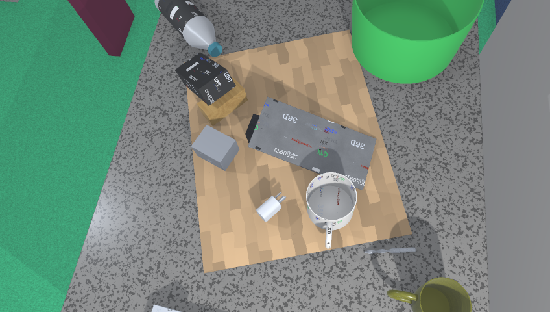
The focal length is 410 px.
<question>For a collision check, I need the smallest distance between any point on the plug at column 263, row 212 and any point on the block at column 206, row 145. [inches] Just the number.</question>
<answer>4.4</answer>
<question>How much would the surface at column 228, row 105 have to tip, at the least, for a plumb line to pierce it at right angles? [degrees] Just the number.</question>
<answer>89</answer>
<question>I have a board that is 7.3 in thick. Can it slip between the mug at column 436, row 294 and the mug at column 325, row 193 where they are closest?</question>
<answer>No</answer>
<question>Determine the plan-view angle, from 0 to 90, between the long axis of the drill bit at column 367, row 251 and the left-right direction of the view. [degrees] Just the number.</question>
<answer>2</answer>
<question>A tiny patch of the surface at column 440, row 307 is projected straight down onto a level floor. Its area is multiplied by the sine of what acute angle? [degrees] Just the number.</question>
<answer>90</answer>
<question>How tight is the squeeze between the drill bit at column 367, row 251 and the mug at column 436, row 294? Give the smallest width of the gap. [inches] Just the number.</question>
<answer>2.3</answer>
